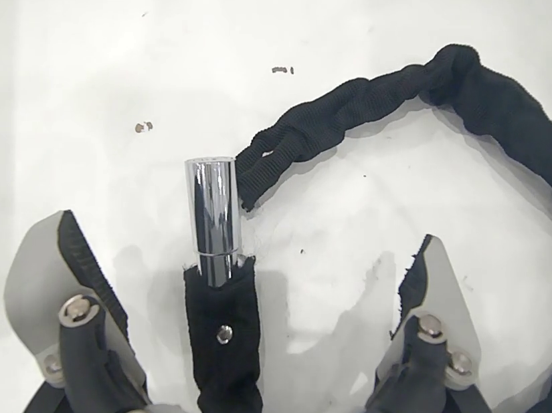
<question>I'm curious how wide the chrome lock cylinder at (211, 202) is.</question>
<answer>About 1.7 centimeters across.</answer>
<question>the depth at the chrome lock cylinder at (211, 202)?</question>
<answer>Its depth is about 11.3 centimeters.</answer>
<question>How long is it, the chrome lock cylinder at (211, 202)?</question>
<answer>It comes to about 4.7 centimeters.</answer>
